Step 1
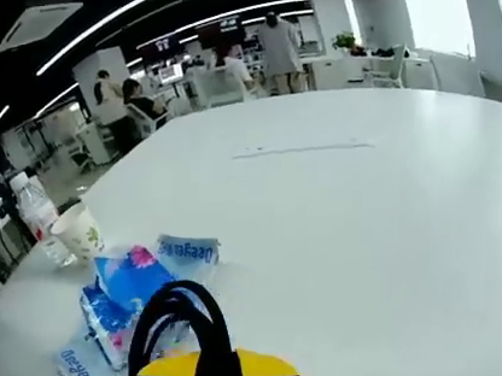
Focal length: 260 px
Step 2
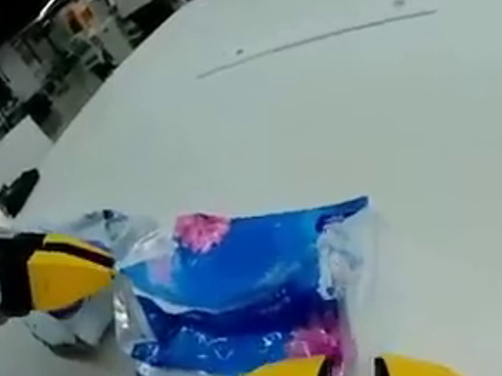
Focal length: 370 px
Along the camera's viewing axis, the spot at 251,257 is 0.20 m out.
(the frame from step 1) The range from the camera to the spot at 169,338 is 0.19 m.
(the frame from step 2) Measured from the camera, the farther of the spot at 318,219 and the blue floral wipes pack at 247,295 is the spot at 318,219.
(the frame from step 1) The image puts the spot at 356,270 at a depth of 0.23 m.
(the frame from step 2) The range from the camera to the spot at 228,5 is 0.70 m.
